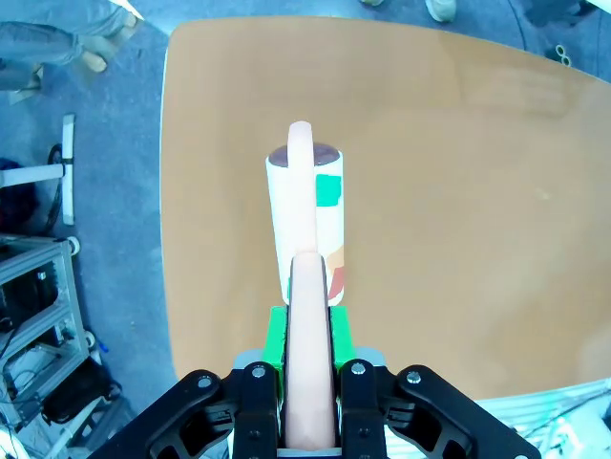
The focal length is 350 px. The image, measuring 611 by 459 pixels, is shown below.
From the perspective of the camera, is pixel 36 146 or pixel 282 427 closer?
pixel 282 427

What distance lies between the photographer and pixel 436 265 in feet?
1.558

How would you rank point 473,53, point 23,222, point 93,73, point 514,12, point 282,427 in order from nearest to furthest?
point 282,427
point 473,53
point 514,12
point 93,73
point 23,222

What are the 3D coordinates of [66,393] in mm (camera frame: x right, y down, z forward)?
(-1128, 749, 1244)

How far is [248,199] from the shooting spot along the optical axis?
473 millimetres

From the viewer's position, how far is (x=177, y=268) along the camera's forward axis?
496 millimetres

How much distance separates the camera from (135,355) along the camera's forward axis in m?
1.481

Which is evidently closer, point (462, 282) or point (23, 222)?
point (462, 282)

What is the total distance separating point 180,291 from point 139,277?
3.411 feet

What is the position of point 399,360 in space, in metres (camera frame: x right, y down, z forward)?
(0.150, 0.197, 0.510)

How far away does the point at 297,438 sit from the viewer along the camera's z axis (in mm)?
89

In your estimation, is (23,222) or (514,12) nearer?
(514,12)

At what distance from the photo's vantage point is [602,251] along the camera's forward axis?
0.453 meters

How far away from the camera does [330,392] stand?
0.336 feet

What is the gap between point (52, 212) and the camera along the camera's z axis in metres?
1.351

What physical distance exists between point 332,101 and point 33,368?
173.2 centimetres

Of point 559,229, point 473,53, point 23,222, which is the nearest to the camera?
point 473,53

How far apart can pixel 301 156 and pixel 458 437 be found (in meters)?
0.123

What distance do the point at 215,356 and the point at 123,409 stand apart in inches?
57.78

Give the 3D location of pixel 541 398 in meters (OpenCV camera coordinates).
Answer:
(0.563, 0.387, 0.621)

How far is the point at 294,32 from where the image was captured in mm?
422

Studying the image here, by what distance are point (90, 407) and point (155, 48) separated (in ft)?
5.437

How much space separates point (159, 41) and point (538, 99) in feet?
4.456
